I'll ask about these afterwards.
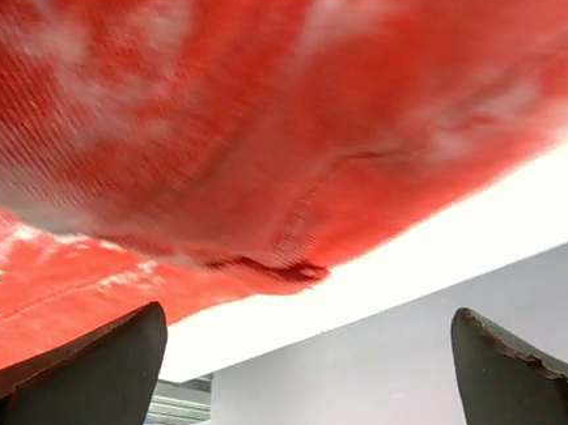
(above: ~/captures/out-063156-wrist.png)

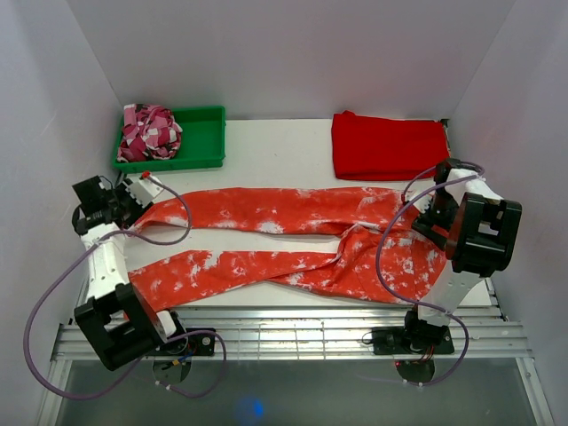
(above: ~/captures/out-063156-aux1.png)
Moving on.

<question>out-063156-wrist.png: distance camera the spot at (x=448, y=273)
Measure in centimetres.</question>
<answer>approx. 20cm</answer>
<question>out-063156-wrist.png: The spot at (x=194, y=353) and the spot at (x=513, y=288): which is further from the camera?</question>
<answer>the spot at (x=194, y=353)</answer>
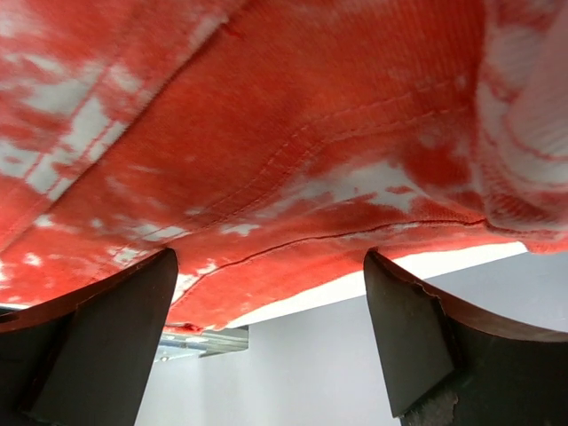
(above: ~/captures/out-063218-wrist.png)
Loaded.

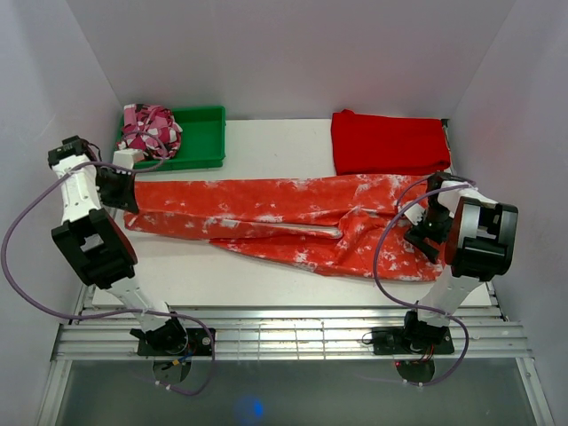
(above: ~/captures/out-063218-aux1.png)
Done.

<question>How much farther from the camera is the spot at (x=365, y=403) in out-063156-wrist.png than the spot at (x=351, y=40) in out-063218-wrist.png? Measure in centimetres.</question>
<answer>21cm</answer>
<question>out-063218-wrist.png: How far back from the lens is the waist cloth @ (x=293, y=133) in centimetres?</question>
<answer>approx. 9cm</answer>
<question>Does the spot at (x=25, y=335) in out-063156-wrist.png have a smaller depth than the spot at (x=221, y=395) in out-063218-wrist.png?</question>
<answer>yes</answer>
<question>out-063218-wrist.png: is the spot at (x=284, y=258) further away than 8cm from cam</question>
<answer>yes</answer>
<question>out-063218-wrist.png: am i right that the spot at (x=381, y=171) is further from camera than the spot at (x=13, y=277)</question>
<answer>no</answer>
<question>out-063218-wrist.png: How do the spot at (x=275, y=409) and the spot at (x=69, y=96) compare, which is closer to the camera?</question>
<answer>the spot at (x=69, y=96)</answer>
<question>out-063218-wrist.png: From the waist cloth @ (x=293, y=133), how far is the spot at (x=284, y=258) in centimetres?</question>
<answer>approx. 7cm</answer>
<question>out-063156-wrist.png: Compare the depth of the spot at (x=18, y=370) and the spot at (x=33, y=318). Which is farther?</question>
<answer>the spot at (x=33, y=318)</answer>
